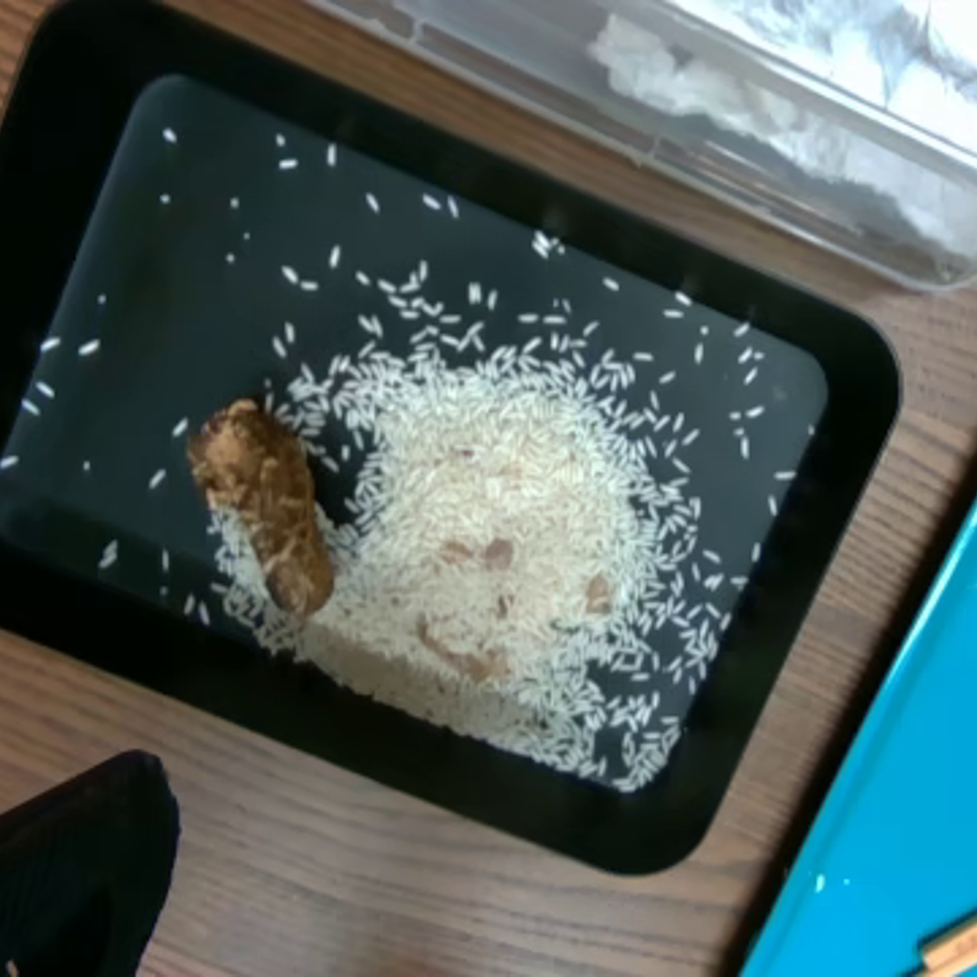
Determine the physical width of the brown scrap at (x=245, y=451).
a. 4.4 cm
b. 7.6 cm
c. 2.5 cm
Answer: c
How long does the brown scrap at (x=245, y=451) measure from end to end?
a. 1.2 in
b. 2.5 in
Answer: b
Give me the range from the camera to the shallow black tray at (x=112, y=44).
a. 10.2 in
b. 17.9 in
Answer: a
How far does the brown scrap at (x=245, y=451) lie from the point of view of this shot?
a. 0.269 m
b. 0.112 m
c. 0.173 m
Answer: a
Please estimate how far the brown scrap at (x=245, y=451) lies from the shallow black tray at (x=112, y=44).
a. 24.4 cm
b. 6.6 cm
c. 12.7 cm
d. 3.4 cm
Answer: c
